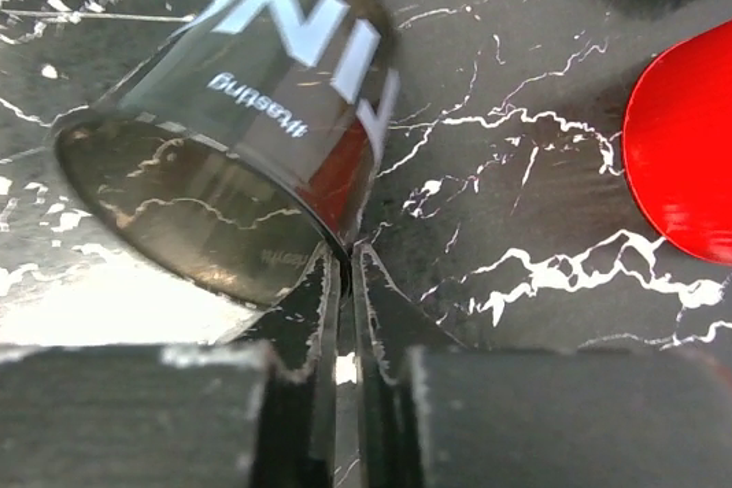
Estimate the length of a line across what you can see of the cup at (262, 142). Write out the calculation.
Physical size ≈ 7.3 cm
Edges: (175, 32), (349, 252)
Size in the image = √((349 − 175)² + (252 − 32)²) = 280 px
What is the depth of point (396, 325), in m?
0.089
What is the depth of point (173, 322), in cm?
21.3
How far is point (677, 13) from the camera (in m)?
0.246
